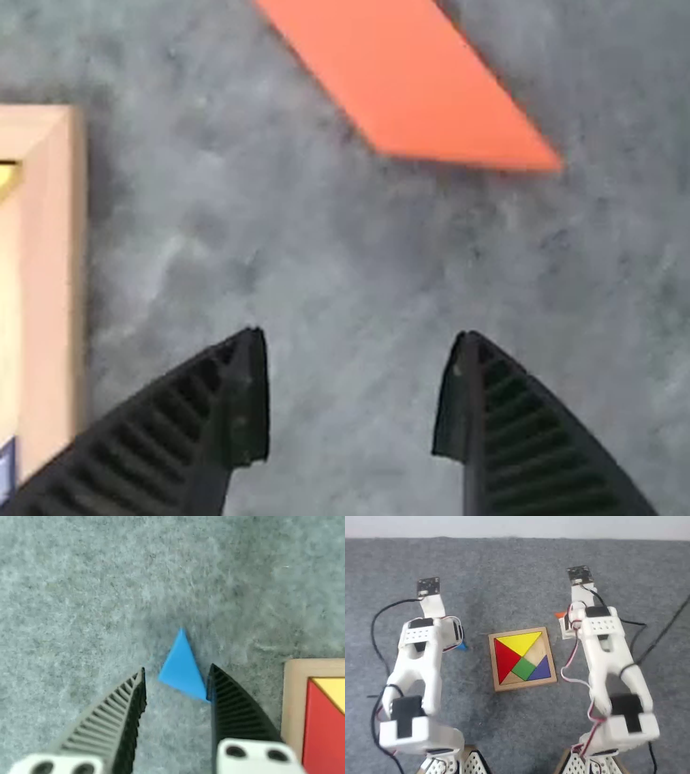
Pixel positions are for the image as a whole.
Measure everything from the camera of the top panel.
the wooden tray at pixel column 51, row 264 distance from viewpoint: 16.3 centimeters
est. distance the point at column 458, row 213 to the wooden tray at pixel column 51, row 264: 8.0 centimeters
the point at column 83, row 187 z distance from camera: 16.7 centimeters
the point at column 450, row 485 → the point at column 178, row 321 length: 6.4 centimeters
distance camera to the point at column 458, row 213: 17.1 centimeters
